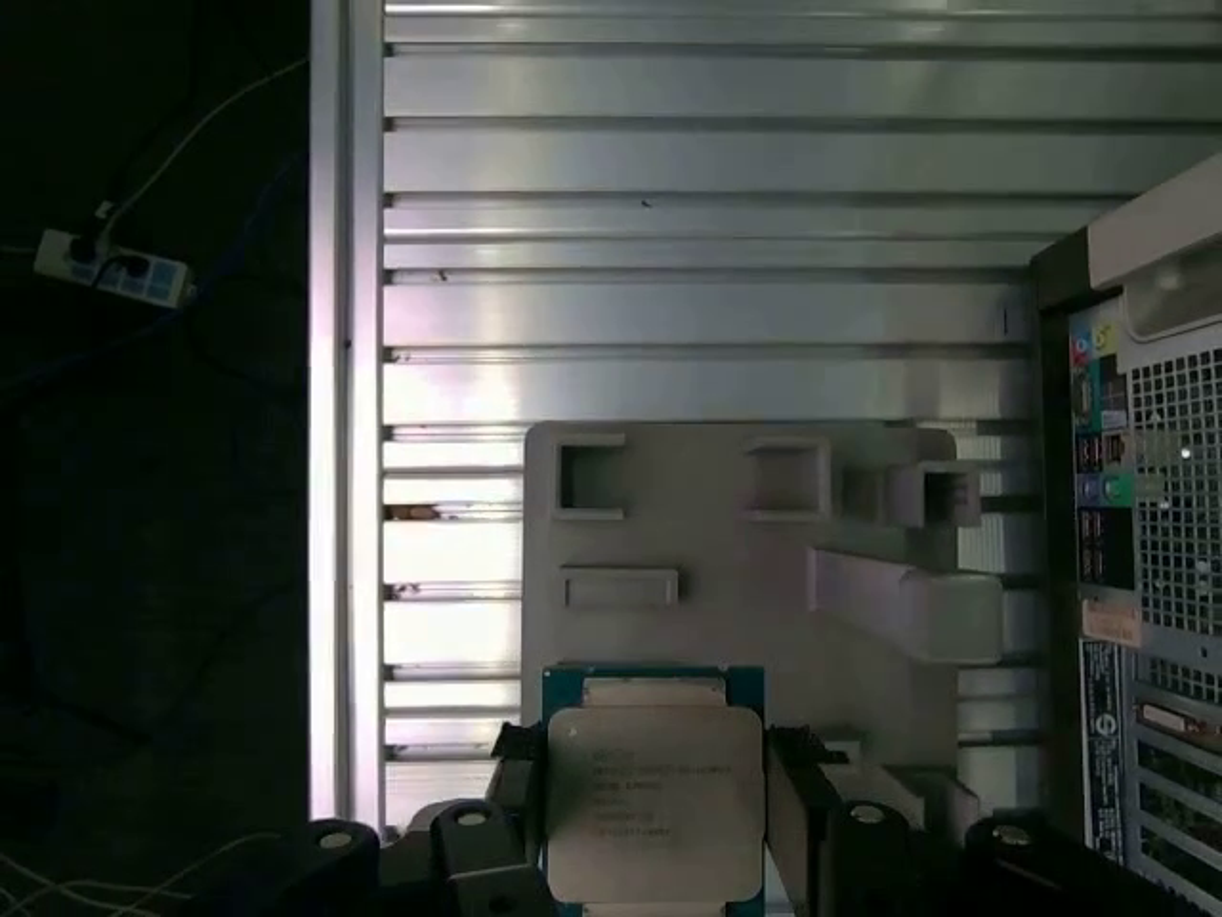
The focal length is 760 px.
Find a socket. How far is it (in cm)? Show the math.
Pixel: (163, 285)
Edges: (39, 251), (187, 288)
Size in the image = √((187 - 39)² + (288 - 251)²) = 153 px
Actual size ≈ 23.8 cm
Distance = focal length · actual size / size in the image = 760 · 23.8 / 153 = 118.2 cm
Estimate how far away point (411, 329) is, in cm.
38.0
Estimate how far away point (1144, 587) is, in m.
0.325
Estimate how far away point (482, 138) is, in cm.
38.5
